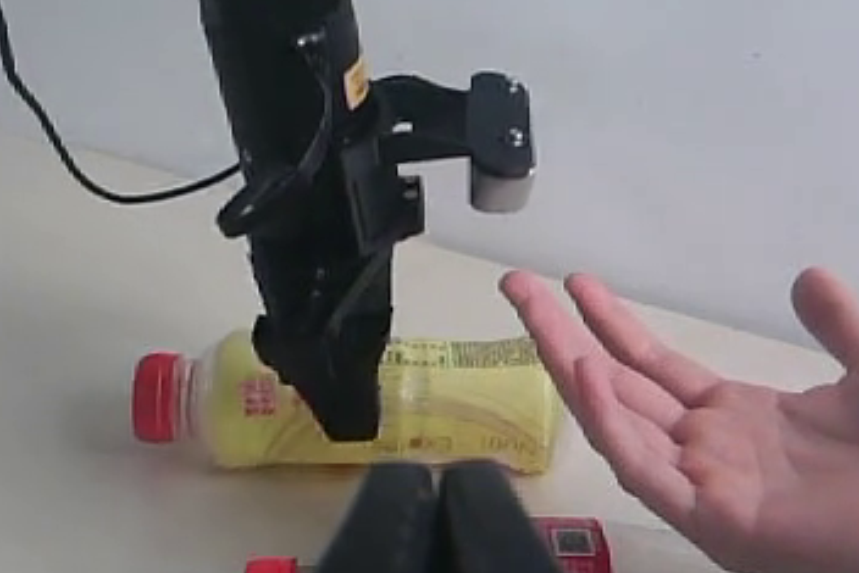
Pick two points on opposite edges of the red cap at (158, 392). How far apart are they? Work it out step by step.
True size ≈ 3.9 cm
Opposite edges: (158, 354), (158, 442)
Apparent size = 442 − 354 = 88 px
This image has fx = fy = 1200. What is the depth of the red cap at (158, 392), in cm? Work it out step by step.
Distance = focal length × true size ÷ apparent size = 1200 × 3.9 ÷ 88 = 53.2 cm
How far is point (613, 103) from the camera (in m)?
0.72
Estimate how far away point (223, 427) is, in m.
0.53
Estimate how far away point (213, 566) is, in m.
0.49
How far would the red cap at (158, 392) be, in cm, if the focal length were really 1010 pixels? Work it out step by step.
Distance = focal length × true size ÷ apparent size = 1010 × 3.9 ÷ 88 = 44.8 cm
